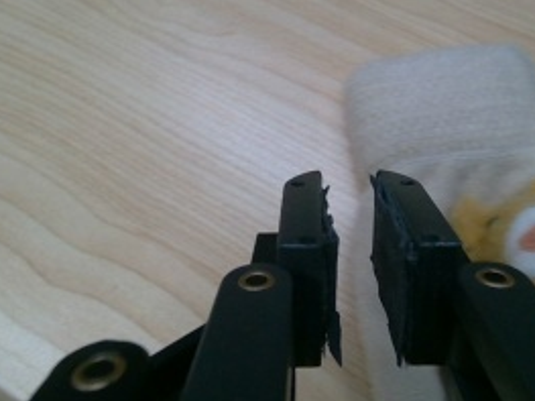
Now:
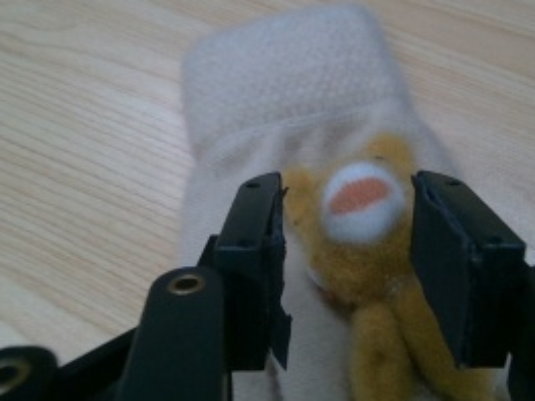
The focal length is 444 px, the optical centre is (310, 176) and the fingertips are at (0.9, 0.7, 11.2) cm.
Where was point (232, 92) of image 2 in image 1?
[407, 120]
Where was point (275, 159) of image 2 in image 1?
[448, 188]
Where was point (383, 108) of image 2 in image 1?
out of view
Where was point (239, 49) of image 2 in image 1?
[410, 80]
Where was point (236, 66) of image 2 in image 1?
[410, 95]
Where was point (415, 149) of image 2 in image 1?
out of view
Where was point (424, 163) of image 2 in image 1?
out of view
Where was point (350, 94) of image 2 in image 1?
[515, 135]
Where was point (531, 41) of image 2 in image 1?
out of view
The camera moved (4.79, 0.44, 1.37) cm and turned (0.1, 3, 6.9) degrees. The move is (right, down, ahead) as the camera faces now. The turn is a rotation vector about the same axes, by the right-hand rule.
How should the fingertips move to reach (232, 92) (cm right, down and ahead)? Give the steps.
Match in image 1: (407, 120)
Lens distortion: small
Corrected for the turn = (407, 120) rotated by (-0.1, -3, -6.9) degrees = (376, 112)
Disparity in x = 376 - 232 = 144 px
Pixels from centre = 376 - 310 = 66 px
Depth = (focal length · move right - pixels from centre · move ahead) / disparity = (444 · 4.79 - 66 · 1.37) / 144 = (2126.76 - 90.42) / 144 = 2036.34 / 144 = 14.1 cm
Right of the camera = (x - centre x) · depth / focal length = (232 - 310) · 14.1 / 444 = -2.5 cm
Down from the camera = (y - centre y) · depth / focal length = (92 - 176) · 14.1 / 444 = -2.7 cm
Offset = (right, down, depth) - fingertips = (-2.5, -2.7, 14.1) - (0.9, 0.7, 11.2) = (-3.4, -3.4, 2.9) cm
Is that point where the fingertips would close? no
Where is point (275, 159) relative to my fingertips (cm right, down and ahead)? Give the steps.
Match in image 1: (448, 188)
Lens distortion: small
Corrected for the turn = (448, 188) rotated by (-0.1, -3, -6.9) degrees = (423, 174)
Disparity in x = 423 - 275 = 148 px
Pixels from centre = 423 - 310 = 113 px
Depth = (focal length · move right - pixels from centre · move ahead) / disparity = (444 · 4.79 - 113 · 1.37) / 148 = (2126.76 - 154.81) / 148 = 1971.95 / 148 = 13.3 cm
Right of the camera = (x - centre x) · depth / focal length = (275 - 310) · 13.3 / 444 = -1.0 cm
Down from the camera = (y - centre y) · depth / focal length = (159 - 176) · 13.3 / 444 = -0.5 cm
Offset = (right, down, depth) - fingertips = (-1.0, -0.5, 13.3) - (0.9, 0.7, 11.2) = (-1.9, -1.2, 2.1) cm
Is that point where the fingertips would close? no
